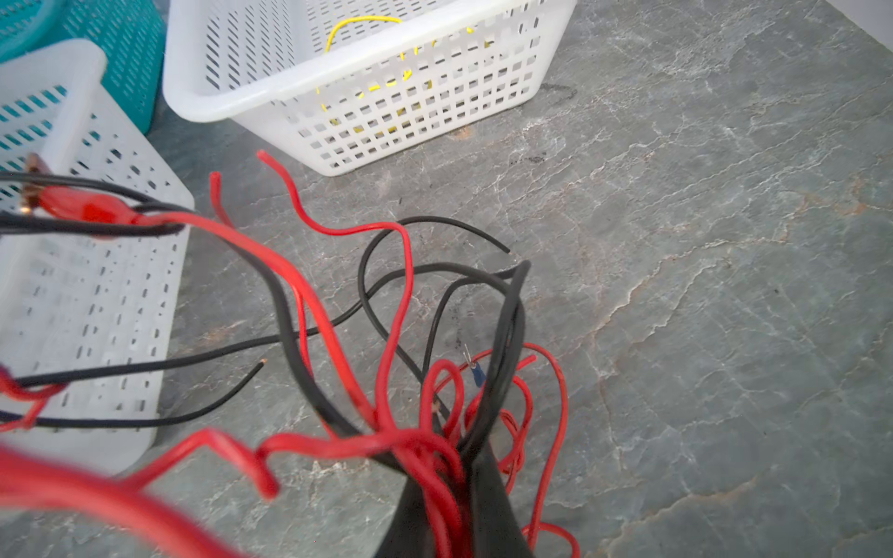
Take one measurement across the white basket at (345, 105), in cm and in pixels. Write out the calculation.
True size ≈ 23.5 cm
Edges: (163, 87), (538, 87)
Size in pixels = 538 - 163 = 375 px
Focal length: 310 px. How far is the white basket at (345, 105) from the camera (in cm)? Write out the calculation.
Depth = focal length · true size / size in pixels = 310 · 23.5 / 375 = 19.4 cm
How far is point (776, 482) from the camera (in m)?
0.149
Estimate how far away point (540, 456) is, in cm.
16.8
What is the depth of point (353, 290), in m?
0.223
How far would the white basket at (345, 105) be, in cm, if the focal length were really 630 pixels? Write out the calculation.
Depth = focal length · true size / size in pixels = 630 · 23.5 / 375 = 39.5 cm
